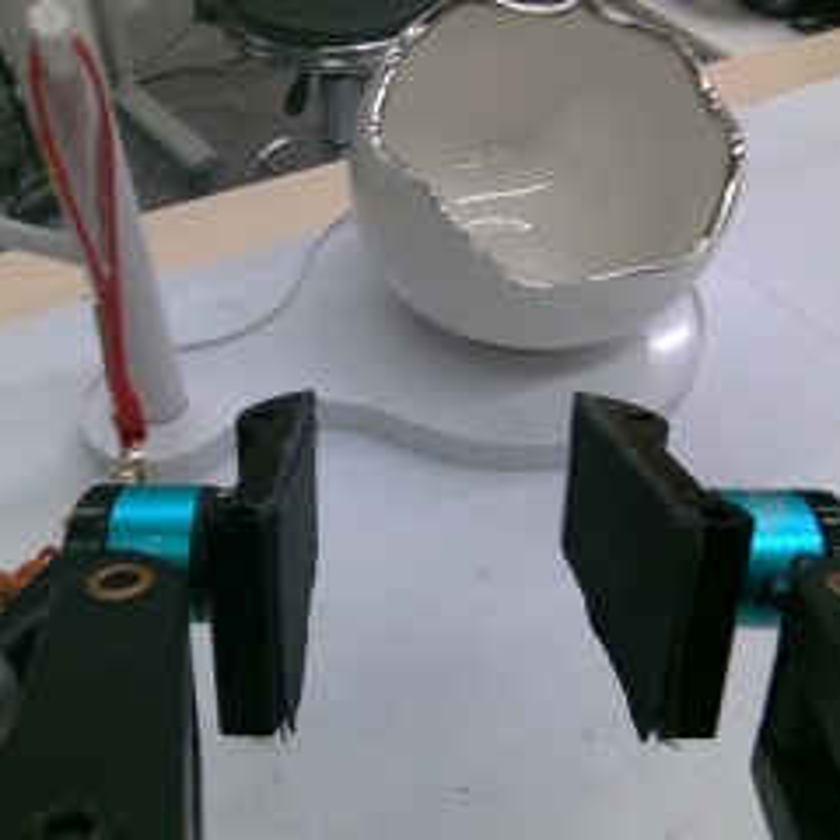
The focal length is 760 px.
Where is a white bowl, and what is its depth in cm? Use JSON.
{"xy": [547, 145], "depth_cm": 31.8}
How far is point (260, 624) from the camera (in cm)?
7.6
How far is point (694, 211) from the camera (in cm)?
26.5
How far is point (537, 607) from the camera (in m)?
0.238
